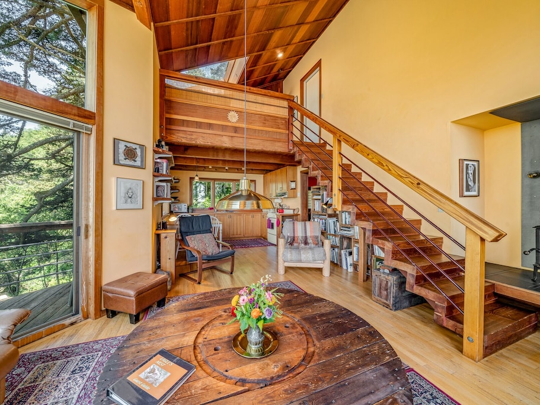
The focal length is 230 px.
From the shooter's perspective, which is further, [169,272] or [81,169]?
[169,272]

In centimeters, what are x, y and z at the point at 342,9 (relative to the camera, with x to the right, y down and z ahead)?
(152, -406, 480)

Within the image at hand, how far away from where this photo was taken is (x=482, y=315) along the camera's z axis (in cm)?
182

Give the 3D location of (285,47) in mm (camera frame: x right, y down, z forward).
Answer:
(377, -3869, 5639)

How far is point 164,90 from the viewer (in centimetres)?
358

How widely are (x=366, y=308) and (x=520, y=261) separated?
192 cm

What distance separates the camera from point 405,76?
11.2ft

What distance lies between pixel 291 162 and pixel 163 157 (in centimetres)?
303

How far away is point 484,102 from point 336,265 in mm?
3239

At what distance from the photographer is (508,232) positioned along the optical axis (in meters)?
2.85

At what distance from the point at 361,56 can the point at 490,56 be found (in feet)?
7.19

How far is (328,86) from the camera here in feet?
17.2

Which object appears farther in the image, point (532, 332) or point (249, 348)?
point (532, 332)

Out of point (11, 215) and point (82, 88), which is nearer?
point (11, 215)

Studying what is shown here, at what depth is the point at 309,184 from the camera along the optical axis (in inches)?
238

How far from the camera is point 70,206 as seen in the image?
2307 millimetres

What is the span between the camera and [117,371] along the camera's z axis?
3.18ft

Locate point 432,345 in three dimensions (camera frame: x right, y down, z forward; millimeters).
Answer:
(1456, 1282, 2064)

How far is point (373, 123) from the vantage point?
13.1 ft

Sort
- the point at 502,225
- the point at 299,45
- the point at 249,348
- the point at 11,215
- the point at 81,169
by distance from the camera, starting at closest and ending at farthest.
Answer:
the point at 249,348 → the point at 11,215 → the point at 81,169 → the point at 502,225 → the point at 299,45

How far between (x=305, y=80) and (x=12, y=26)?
568 cm

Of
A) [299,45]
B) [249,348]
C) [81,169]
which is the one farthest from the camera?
[299,45]

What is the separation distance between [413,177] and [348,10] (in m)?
4.35
